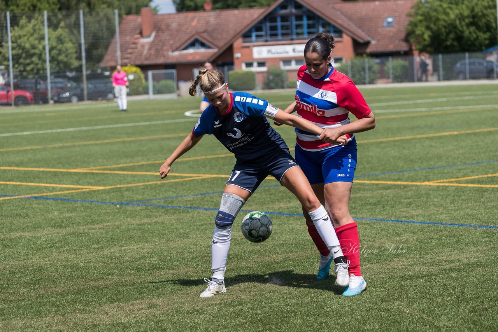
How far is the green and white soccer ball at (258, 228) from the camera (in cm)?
679.3
